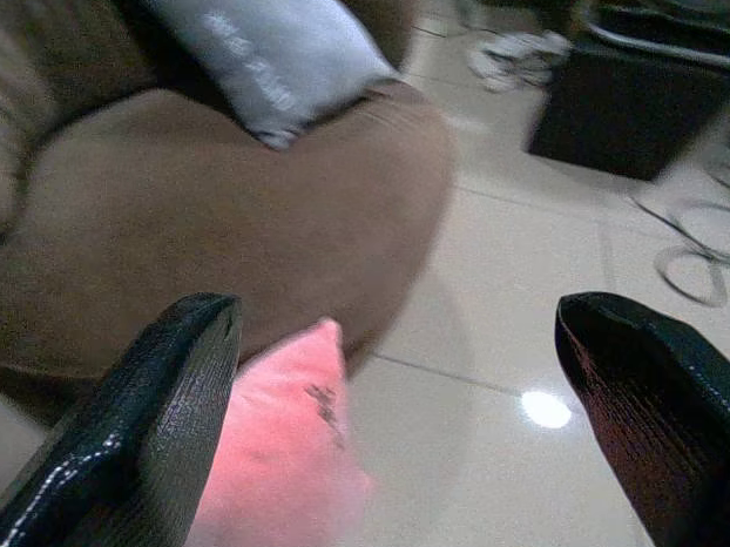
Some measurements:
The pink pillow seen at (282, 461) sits 0.49 m from the camera.
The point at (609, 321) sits 0.08 m from the camera.
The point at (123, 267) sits 0.53 m from the camera.
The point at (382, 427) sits 0.83 m from the camera.
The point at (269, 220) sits 0.57 m from the camera.
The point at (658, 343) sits 0.07 m from the camera.
